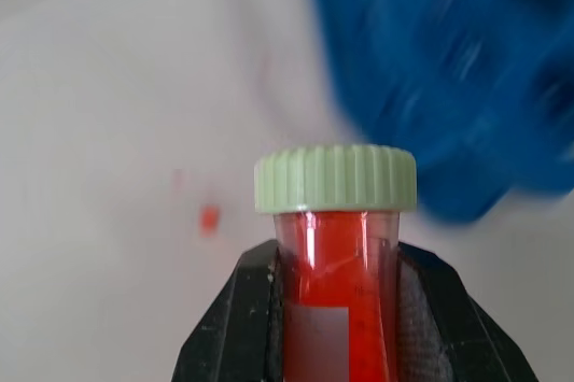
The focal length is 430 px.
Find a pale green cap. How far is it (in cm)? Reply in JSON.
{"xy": [332, 178], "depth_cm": 8.0}
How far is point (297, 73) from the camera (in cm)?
14.6
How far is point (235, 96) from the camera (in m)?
0.14
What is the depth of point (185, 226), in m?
0.13
